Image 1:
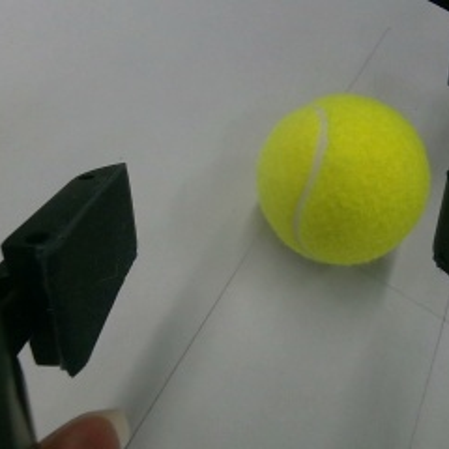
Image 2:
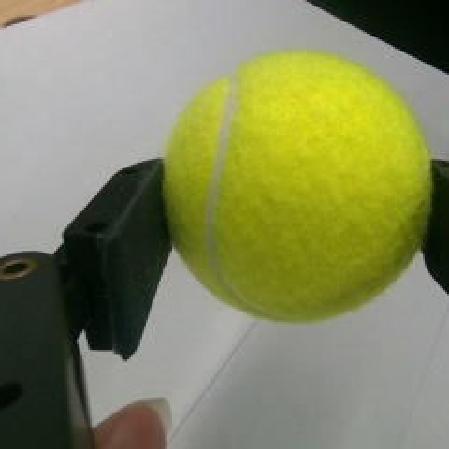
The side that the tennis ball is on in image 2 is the right.
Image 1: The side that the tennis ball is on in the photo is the right.
